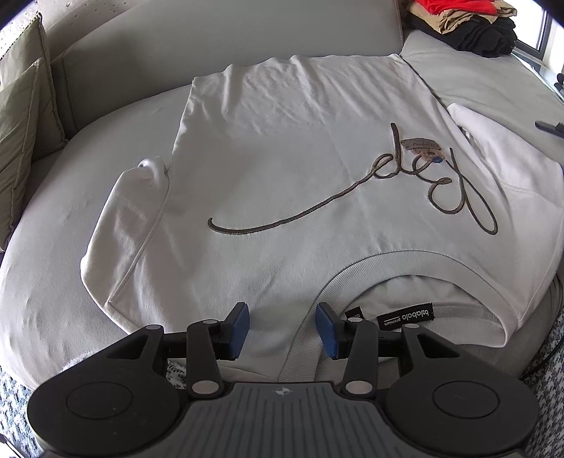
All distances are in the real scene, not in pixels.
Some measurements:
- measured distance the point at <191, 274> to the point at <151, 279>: 32mm
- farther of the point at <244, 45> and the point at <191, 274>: The point at <244, 45>
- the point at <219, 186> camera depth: 242mm
